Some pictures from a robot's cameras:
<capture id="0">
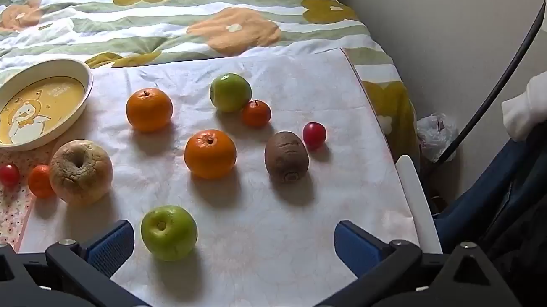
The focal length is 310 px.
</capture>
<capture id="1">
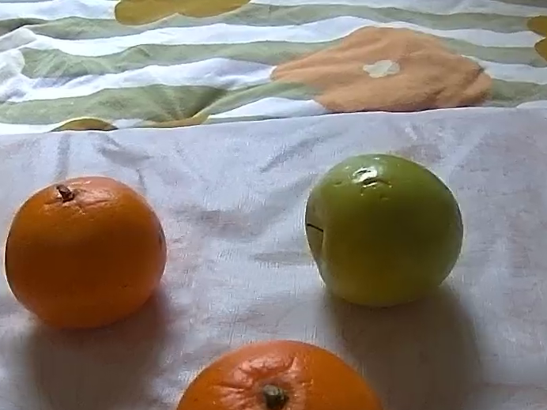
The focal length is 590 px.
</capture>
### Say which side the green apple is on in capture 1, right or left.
right

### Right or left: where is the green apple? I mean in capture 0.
left

